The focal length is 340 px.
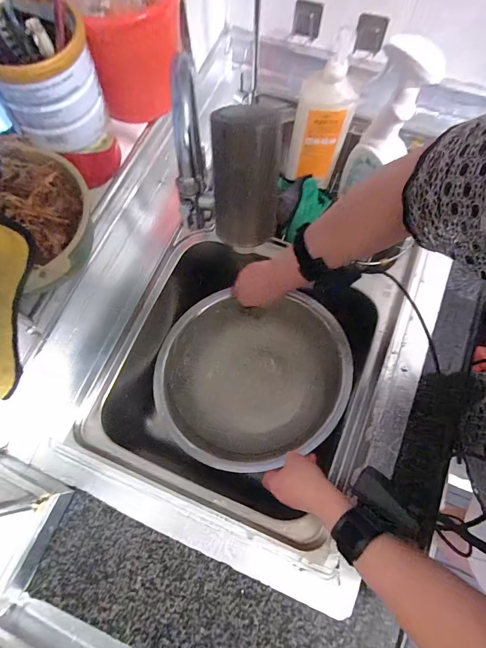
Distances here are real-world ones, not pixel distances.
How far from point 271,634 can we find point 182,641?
105 millimetres

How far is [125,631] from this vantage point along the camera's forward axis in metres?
0.363

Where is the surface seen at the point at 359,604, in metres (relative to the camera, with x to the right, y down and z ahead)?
(0.138, 0.337, 0.384)

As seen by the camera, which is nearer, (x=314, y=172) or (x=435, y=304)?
(x=435, y=304)

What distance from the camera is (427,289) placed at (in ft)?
1.789

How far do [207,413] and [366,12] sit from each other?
68.5cm

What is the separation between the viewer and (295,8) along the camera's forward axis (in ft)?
1.980

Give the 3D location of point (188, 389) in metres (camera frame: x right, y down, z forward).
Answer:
(-0.101, 0.121, 0.610)

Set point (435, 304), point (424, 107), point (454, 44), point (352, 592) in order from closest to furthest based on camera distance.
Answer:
point (352, 592)
point (435, 304)
point (454, 44)
point (424, 107)

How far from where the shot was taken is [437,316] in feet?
1.683

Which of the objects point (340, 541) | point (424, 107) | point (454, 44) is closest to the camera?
point (340, 541)

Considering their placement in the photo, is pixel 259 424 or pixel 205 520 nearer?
pixel 205 520

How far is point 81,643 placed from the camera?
13.95 inches

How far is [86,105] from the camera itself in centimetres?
42.8

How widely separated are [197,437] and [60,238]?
368 millimetres

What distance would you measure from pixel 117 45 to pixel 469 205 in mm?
442

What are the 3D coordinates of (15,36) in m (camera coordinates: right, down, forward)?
(-0.244, -0.302, 0.385)

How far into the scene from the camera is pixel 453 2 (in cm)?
55.1

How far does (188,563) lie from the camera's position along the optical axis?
397 millimetres

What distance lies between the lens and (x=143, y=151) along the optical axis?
55.3cm

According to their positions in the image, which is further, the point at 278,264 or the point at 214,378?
the point at 214,378

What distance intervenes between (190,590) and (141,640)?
76 mm

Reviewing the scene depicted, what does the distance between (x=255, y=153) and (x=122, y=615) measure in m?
0.523
